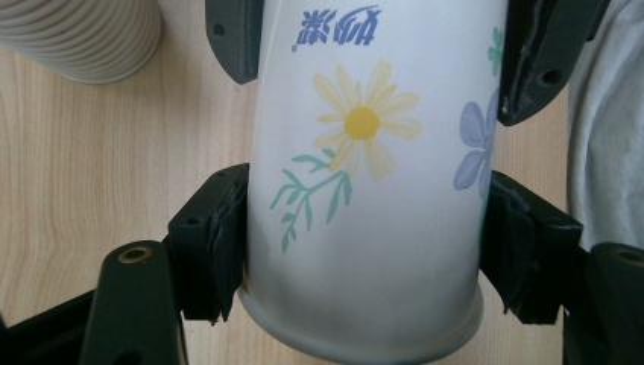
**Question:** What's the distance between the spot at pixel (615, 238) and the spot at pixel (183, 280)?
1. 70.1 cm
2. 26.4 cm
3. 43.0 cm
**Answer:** 2

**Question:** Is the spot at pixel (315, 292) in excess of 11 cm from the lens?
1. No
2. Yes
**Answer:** 1

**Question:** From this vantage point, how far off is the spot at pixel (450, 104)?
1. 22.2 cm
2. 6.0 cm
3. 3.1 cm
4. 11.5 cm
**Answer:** 2

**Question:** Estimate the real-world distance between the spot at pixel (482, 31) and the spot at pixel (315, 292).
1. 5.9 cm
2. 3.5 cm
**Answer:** 1

